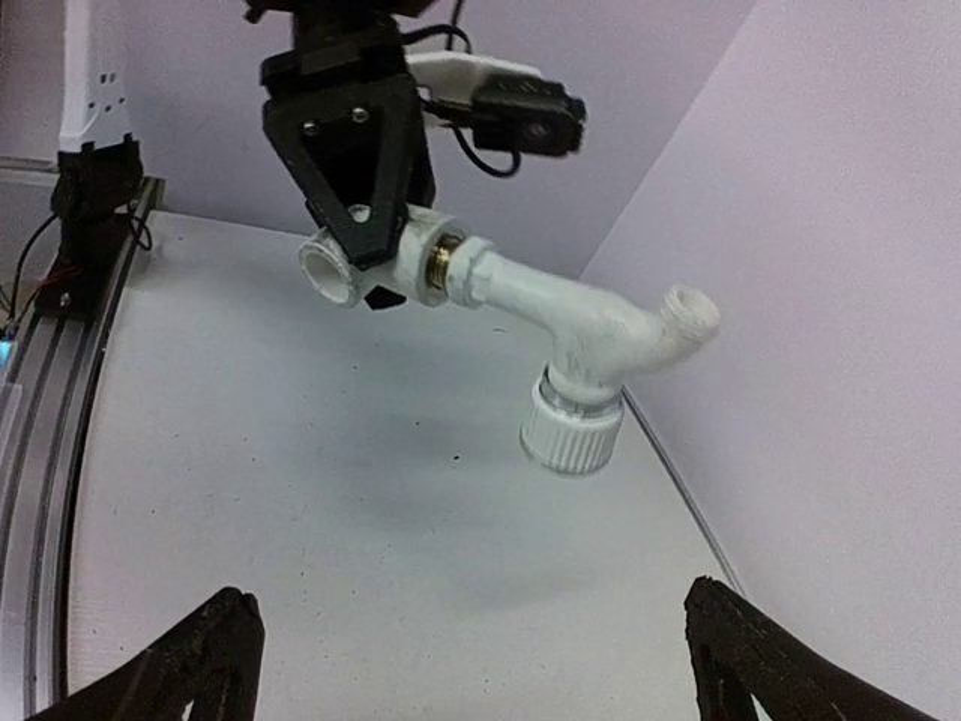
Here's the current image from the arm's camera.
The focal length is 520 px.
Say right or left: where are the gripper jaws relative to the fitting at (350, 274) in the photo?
Right
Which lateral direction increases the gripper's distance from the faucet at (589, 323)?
Left
